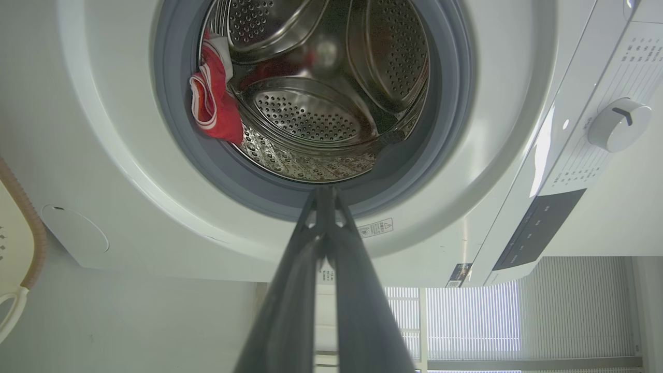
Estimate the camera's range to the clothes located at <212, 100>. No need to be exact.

approx. 13 inches

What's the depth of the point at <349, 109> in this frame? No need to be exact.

approx. 27 inches

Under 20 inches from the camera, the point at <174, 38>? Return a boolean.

true

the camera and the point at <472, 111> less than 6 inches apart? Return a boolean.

false

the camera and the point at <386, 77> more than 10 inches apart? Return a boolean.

true

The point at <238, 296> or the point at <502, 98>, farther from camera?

the point at <238, 296>

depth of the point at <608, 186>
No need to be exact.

approx. 13 inches

